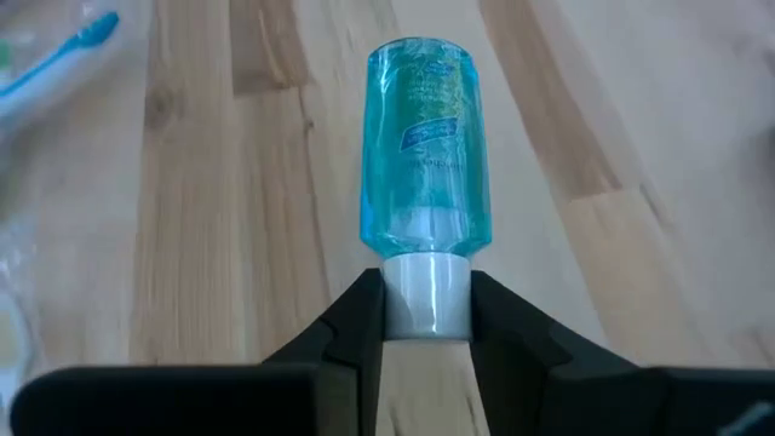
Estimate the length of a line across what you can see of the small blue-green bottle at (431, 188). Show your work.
True size: about 3.4 cm
Endpoints: (362, 188), (487, 188)
Size in the image = 487 - 362 = 125 px
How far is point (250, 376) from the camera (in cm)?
3.5
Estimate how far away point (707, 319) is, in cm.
14.3
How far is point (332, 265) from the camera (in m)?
0.156
